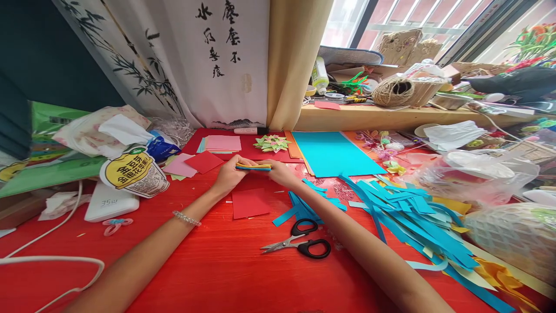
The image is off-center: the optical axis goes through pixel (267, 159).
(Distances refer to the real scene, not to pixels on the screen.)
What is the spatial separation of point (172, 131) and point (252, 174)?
1.122ft

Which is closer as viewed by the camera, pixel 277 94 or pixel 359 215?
pixel 359 215

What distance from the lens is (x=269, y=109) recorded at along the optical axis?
0.449 metres

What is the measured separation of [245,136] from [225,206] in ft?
1.110

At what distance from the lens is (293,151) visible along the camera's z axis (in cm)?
45.0

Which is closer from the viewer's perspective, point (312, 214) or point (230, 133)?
point (312, 214)

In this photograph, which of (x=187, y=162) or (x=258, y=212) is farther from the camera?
(x=187, y=162)

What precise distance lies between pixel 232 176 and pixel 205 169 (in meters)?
0.138

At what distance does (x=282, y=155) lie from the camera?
17.08 inches

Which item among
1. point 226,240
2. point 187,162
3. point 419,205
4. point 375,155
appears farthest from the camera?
point 375,155

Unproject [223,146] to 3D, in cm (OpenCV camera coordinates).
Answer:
(-14.5, -5.8, 45.1)

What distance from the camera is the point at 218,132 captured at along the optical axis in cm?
52.7

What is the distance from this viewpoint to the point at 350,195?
324mm

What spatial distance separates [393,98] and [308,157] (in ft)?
1.292

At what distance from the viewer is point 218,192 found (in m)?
0.261

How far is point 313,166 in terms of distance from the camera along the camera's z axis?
0.396m

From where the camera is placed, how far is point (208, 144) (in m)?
0.449

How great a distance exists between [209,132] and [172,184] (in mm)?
273

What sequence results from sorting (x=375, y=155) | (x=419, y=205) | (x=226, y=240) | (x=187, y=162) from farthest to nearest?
1. (x=375, y=155)
2. (x=187, y=162)
3. (x=419, y=205)
4. (x=226, y=240)

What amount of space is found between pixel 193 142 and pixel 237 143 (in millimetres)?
142

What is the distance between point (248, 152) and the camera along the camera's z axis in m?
0.440

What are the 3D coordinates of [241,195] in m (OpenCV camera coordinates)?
(-0.058, 0.107, 0.309)

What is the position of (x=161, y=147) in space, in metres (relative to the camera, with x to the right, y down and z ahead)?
(-0.269, -0.042, 0.348)
